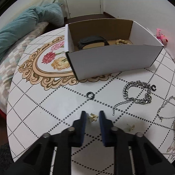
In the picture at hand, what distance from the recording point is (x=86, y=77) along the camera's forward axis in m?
0.15

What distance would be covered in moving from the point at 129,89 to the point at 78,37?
173 mm

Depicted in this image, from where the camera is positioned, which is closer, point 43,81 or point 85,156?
point 85,156

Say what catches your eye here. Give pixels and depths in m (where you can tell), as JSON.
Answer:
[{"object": "black C-shaped clip", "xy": [153, 87], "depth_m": 0.134}, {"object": "dark ring", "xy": [90, 94]}, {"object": "heavy silver curb-chain bracelet", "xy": [137, 94]}, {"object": "small gold earring", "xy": [93, 117], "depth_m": 0.126}, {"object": "open white cardboard box", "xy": [111, 59], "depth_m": 0.120}, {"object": "patterned tablecloth", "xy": [51, 107], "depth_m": 0.141}]

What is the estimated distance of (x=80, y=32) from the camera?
17.4 cm

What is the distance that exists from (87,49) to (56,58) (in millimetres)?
131

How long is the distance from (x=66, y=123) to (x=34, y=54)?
25.3 centimetres

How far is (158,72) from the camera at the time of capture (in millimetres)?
148

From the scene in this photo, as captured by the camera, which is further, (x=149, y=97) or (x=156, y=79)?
(x=156, y=79)

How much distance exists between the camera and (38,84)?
16.8 cm

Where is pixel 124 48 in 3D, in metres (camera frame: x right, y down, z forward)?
(0.052, -0.057, 0.100)

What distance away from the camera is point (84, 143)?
0.359 ft

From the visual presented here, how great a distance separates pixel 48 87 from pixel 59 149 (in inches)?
5.37

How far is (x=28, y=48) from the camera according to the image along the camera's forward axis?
0.26 meters

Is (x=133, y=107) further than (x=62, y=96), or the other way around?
(x=62, y=96)

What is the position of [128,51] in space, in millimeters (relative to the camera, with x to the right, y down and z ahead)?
(61, -57, 106)

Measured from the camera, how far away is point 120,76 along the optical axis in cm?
15.3

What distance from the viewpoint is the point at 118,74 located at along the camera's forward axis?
0.509ft
